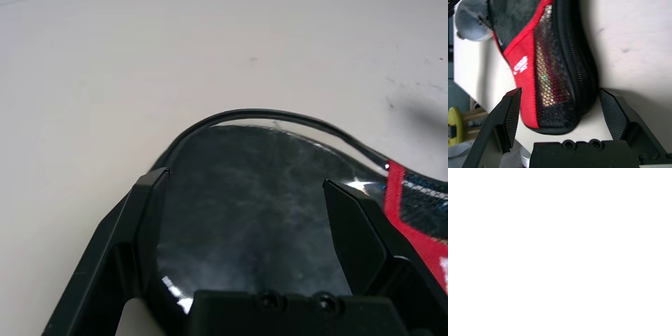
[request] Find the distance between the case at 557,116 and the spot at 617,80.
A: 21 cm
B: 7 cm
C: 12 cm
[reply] B
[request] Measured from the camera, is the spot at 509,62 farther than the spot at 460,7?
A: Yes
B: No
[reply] B
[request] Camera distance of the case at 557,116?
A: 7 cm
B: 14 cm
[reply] B
